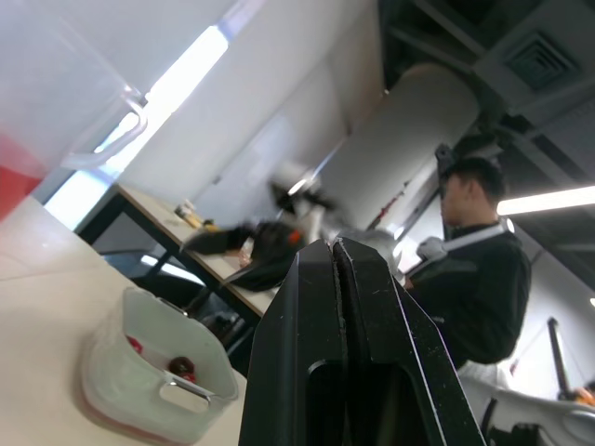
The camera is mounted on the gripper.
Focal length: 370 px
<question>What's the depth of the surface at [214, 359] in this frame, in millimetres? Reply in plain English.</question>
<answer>The distance from the camera to the surface at [214, 359] is 467 millimetres.</answer>
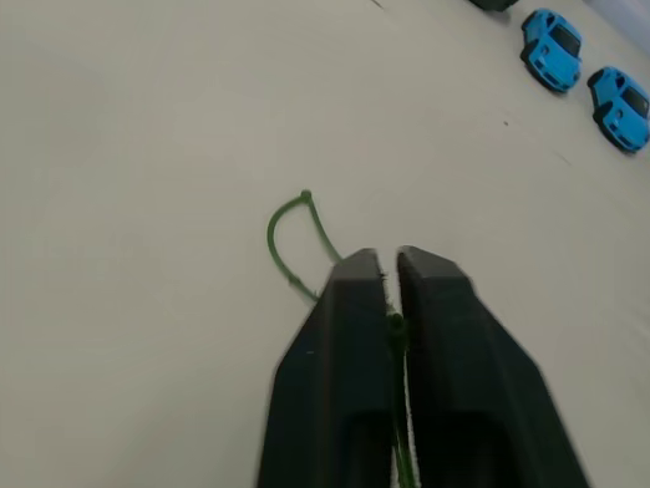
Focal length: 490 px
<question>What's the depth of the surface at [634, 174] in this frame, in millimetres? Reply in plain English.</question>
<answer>The distance from the camera to the surface at [634, 174] is 347 millimetres.</answer>
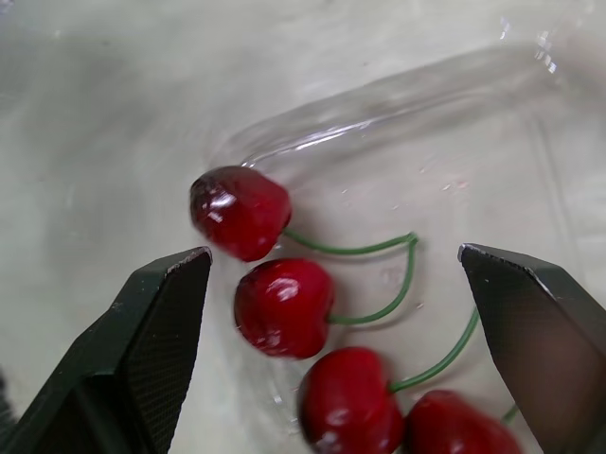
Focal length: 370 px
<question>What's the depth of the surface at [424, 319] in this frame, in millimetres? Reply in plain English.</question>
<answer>The distance from the camera to the surface at [424, 319] is 114 millimetres.</answer>
